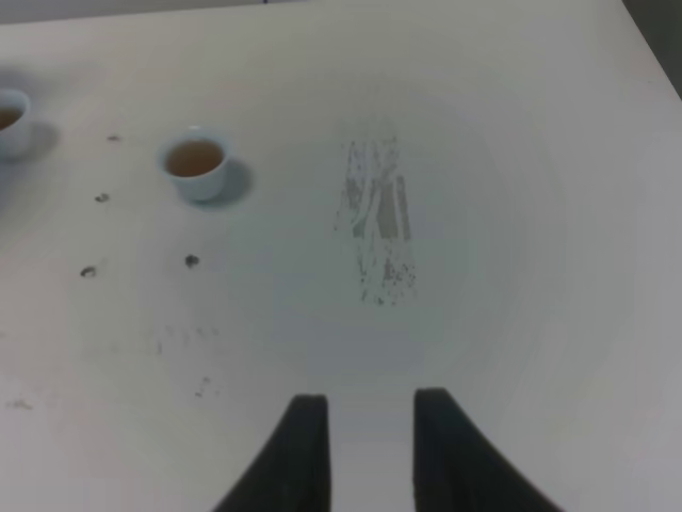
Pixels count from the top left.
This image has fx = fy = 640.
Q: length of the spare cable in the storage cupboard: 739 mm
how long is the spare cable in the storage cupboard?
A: the spare cable is 739 mm long.
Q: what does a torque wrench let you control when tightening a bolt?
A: it lets you control how much twisting force goes on the bolt.
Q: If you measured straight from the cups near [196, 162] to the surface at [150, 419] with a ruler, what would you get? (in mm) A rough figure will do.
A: 201
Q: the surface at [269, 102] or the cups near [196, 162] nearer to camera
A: cups near [196, 162]
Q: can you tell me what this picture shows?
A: a worn, pale tabletop with two small white cups of brownish liquid on it, and a gripper's dark fingers poking in at the bottom.
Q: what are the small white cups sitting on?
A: they're sitting on a pale, scuffed table.
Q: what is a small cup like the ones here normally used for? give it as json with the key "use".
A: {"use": "drinking"}
